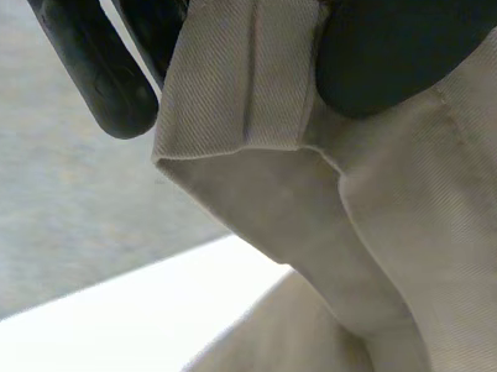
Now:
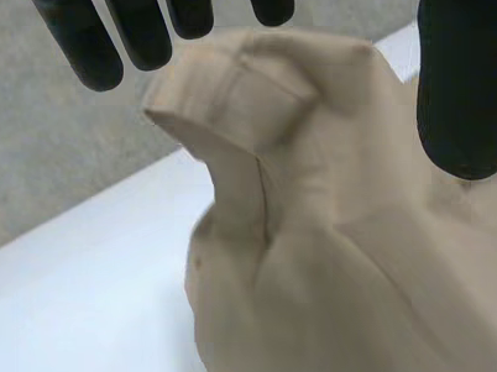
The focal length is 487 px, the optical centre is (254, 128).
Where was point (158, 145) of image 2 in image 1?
[163, 243]
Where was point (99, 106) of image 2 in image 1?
[107, 194]
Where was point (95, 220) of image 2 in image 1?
[75, 326]
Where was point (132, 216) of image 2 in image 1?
[114, 334]
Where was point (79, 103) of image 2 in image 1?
[87, 187]
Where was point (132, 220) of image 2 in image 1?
[113, 340]
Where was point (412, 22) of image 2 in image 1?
hidden
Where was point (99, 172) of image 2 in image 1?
[94, 264]
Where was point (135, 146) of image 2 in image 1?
[137, 242]
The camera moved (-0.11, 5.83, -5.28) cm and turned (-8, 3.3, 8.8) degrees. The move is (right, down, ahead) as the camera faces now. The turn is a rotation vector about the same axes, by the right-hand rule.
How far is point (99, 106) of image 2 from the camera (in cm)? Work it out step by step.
In image 1: (107, 194)
Lens distortion: small
Corrected for the turn = (107, 194) rotated by (8, -3.3, -8.8) degrees = (85, 150)
Shift in y = 150 - 106 = 44 px
Pixels from centre = 150 - 128 = 22 px
Depth = (focal length · move down - pixels from centre · move ahead) / shift = (487 · 5.83 - 22 · (-5.28)) / 44 = (2839.21 - (-116.16)) / 44 = 2955.37 / 44 = 67.2 cm
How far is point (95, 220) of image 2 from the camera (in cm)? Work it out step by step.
In image 1: (75, 326)
Lens distortion: small
Corrected for the turn = (75, 326) rotated by (8, -3.3, -8.8) degrees = (79, 280)
Shift in y = 280 - 220 = 60 px
Pixels from centre = 280 - 128 = 152 px
Depth = (focal length · move down - pixels from centre · move ahead) / shift = (487 · 5.83 - 152 · (-5.28)) / 60 = (2839.21 - (-802.56)) / 60 = 3641.77 / 60 = 60.7 cm
